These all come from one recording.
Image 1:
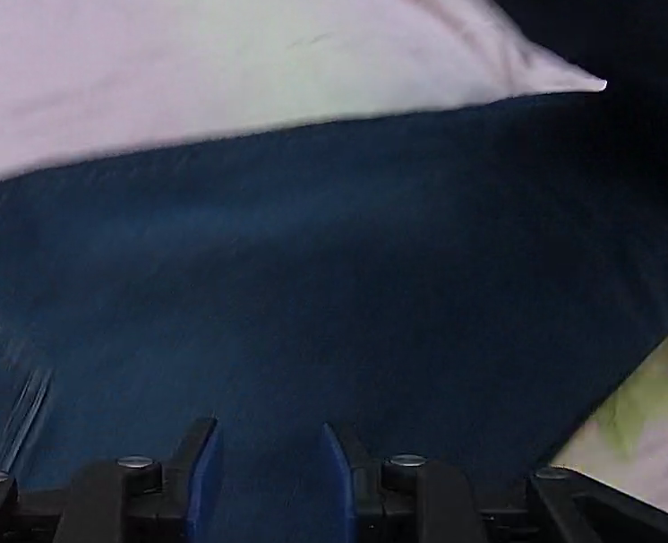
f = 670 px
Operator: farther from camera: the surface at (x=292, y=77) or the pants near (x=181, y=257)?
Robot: The surface at (x=292, y=77).
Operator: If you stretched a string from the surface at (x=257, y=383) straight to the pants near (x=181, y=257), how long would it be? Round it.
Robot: 3 inches.
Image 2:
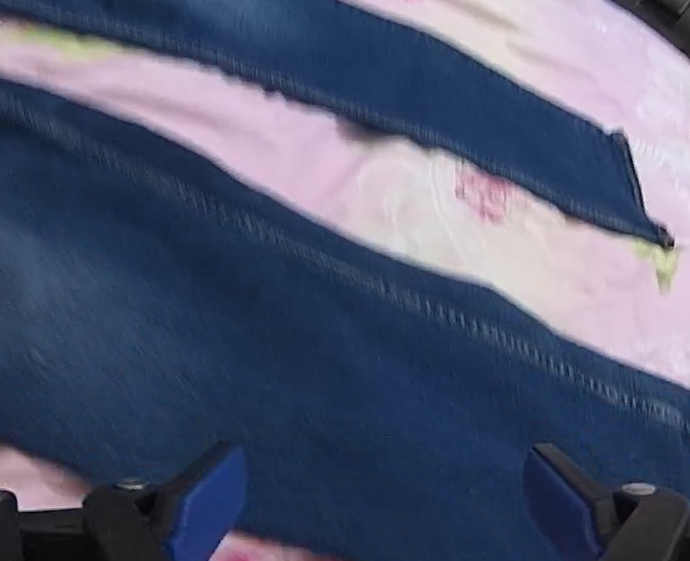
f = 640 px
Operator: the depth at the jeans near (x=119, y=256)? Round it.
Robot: 11 inches.
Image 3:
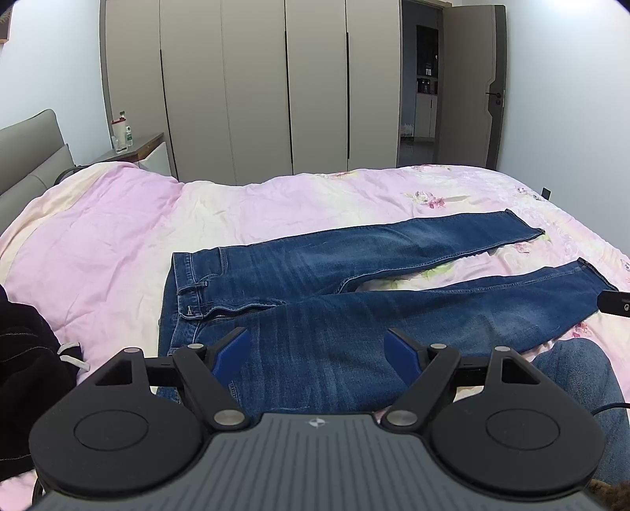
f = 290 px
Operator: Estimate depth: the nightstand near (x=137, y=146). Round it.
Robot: 53 inches.
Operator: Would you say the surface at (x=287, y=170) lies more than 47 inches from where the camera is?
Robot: Yes.
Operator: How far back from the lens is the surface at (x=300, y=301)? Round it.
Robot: 19 inches.
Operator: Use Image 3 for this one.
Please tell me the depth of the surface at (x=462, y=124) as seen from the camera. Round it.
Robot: 100 inches.
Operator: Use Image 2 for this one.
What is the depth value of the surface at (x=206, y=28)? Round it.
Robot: 17 inches.
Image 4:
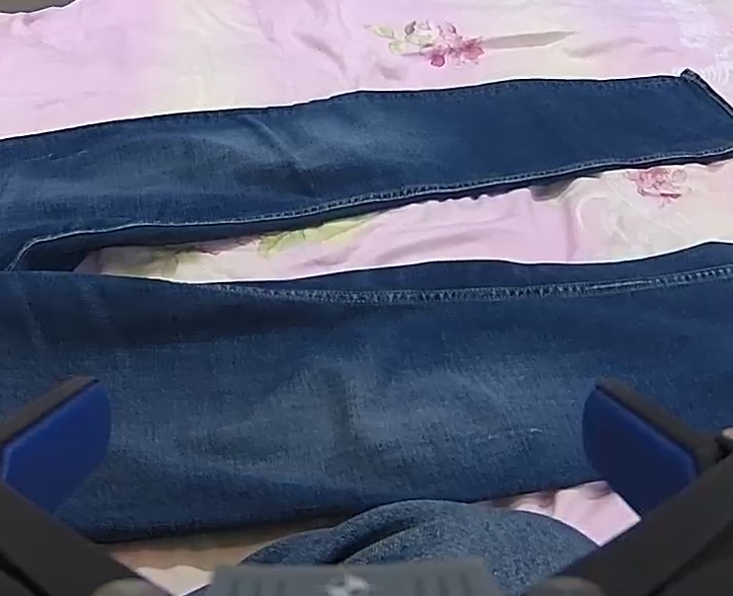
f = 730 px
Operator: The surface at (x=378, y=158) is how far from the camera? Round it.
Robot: 25 inches.
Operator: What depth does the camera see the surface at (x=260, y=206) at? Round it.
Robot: 22 inches.
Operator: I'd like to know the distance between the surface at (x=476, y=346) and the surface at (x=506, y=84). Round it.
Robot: 15 inches.
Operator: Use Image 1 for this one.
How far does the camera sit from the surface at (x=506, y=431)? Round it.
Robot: 11 inches.
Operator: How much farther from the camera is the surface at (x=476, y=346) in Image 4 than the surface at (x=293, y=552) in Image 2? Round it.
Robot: 9 inches.
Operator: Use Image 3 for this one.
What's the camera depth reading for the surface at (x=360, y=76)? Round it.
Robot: 72 inches.
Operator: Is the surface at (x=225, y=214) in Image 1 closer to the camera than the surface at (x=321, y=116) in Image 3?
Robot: Yes.
